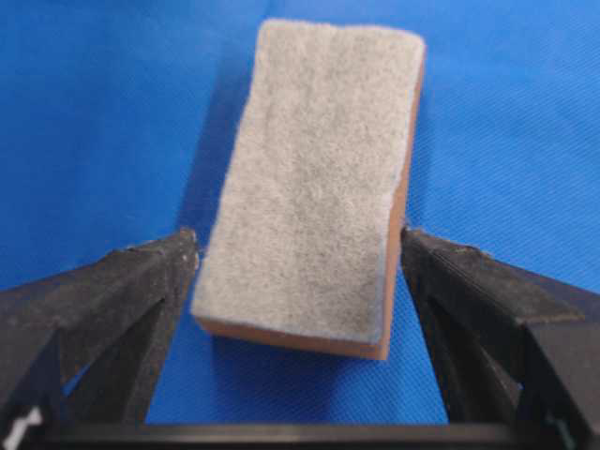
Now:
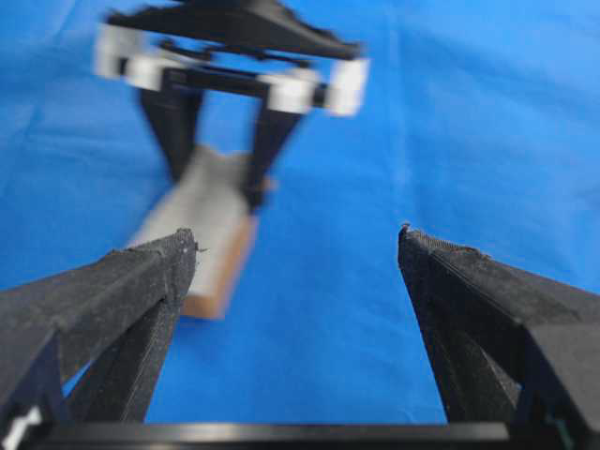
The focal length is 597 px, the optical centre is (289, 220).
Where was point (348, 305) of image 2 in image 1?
out of view
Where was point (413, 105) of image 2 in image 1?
out of view
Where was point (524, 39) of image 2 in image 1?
out of view
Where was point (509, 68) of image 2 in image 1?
out of view
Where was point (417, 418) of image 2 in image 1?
out of view
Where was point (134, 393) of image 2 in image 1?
on the gripper
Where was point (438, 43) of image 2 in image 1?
out of view
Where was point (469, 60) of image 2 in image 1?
out of view
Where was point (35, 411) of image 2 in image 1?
on the gripper
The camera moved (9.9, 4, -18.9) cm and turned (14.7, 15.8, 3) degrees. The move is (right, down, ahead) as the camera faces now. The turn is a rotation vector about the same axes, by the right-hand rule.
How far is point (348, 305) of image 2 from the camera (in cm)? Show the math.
Same point in image 1: out of view, so can't triangulate
Estimated depth: about 35.5 cm
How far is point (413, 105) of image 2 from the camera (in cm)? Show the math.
Same point in image 1: out of view, so can't triangulate
Estimated depth: about 45.6 cm
